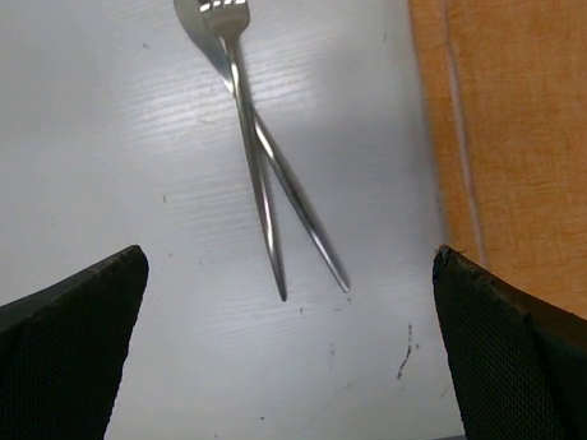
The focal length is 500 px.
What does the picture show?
Two slim metal utensils, one of them a fork, lie crossed on a scuffed white surface beside an orange-brown area, with dark gripper fingers at the lower edges.
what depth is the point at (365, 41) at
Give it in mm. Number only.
287
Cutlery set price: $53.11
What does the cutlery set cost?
The cutlery set costs $53.11.
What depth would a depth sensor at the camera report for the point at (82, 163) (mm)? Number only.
320
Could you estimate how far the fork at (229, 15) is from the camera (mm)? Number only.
287
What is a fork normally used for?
Picking up and eating food
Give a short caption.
Crossed cutlery on a white surface
